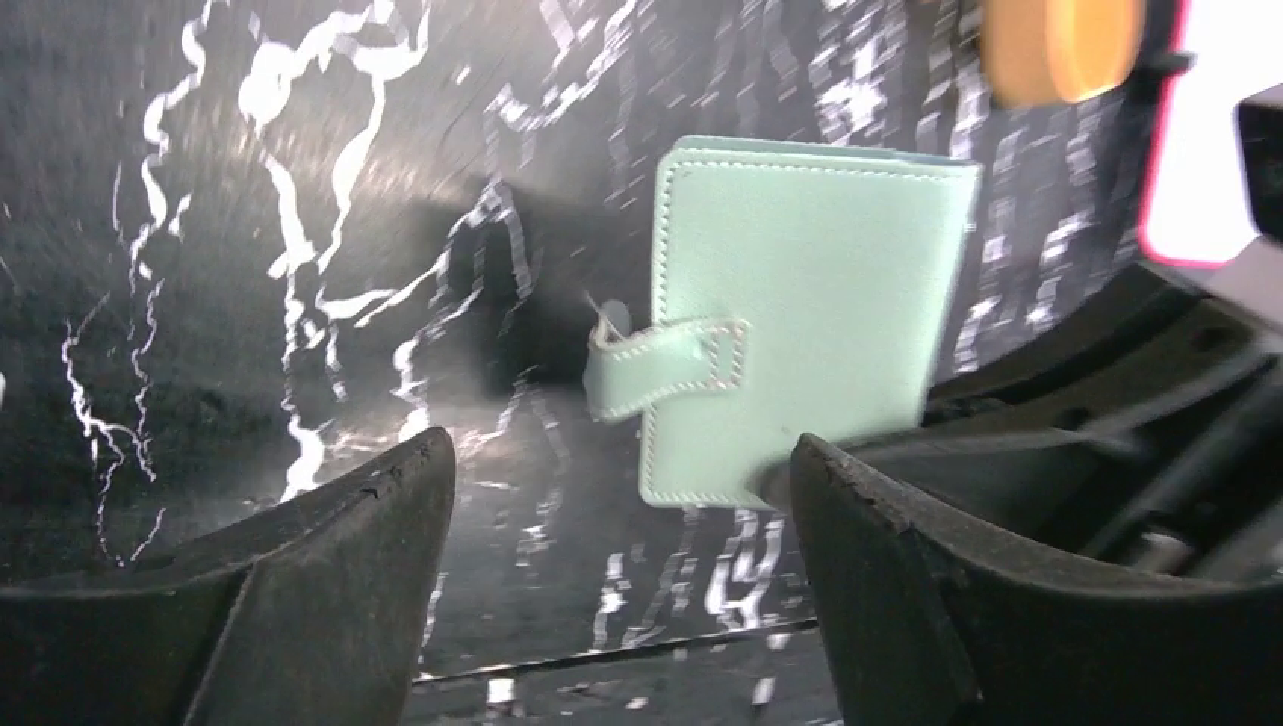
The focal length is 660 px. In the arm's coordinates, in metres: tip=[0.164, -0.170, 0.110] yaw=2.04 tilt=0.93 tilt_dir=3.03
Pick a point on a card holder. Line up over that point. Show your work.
Card holder: at (813, 233)
Where the gripper would land: (457, 387)
Error right in the image ≈ 0.044 m
Error up in the image ≈ 0.049 m
Image right, in the arm's axes = (cos(yaw), sin(yaw)) = (cos(2.04), sin(2.04)) = (-0.452, 0.892)
Image up, in the arm's axes = (-sin(yaw), cos(yaw)) = (-0.892, -0.452)
Move = error right · image right + error up · image up = 0.044 · (-0.452, 0.892) + 0.049 · (-0.892, -0.452) = (-0.064, 0.017) m
Target = tip + move = (0.164, -0.170) + (-0.064, 0.017) = (0.100, -0.153) m
Length of the move = √((-0.064)² + 0.017²) = 0.066 m
Lined up to begin with (within 0.02 m)? 0.066 ≥ 0.02, so no
